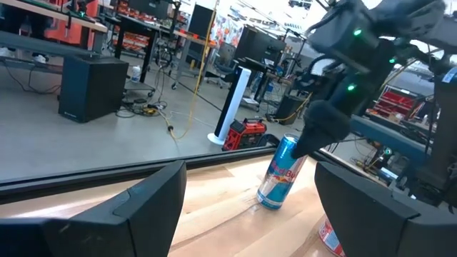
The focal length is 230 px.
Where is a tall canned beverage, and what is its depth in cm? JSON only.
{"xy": [284, 167], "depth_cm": 38.7}
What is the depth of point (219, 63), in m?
4.707
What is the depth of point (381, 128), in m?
1.001
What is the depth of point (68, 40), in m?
2.457
